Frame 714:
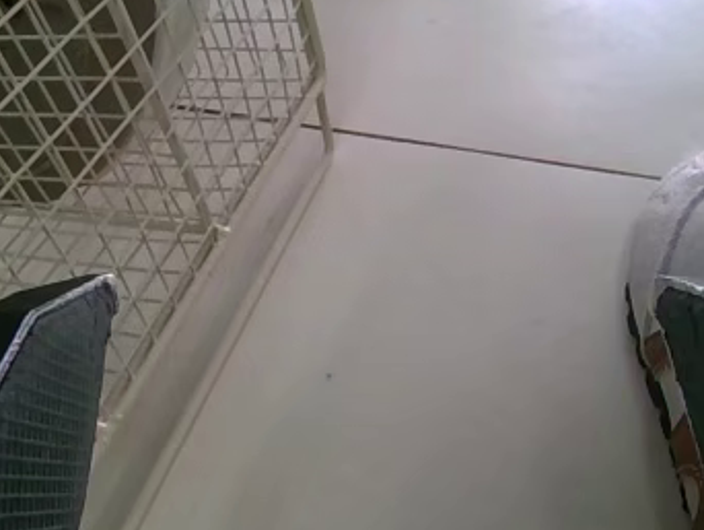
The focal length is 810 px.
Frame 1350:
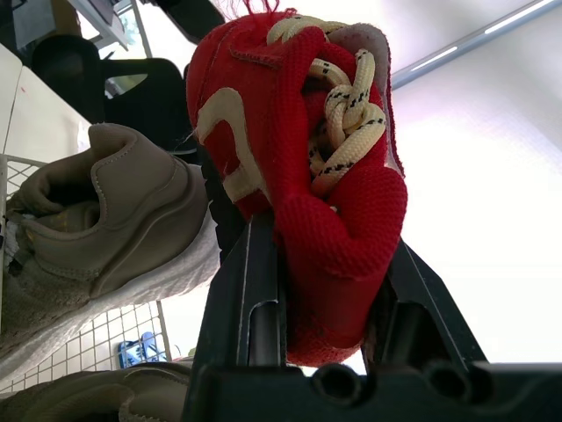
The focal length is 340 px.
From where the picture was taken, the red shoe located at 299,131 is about 70 millimetres away.
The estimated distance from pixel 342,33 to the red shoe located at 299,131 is 34 millimetres.
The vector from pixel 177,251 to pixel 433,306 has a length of 153 millimetres.
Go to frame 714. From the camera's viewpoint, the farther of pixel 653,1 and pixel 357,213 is pixel 653,1.
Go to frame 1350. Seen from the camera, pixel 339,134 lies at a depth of 71 millimetres.
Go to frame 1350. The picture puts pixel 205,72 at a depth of 113 millimetres.
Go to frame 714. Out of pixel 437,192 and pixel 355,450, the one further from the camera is pixel 437,192.
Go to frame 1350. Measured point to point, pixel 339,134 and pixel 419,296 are 36 millimetres apart.
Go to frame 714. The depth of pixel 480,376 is 230 millimetres.
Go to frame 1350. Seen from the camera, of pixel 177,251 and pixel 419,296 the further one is pixel 177,251.
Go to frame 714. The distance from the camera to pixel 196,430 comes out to 237 millimetres.
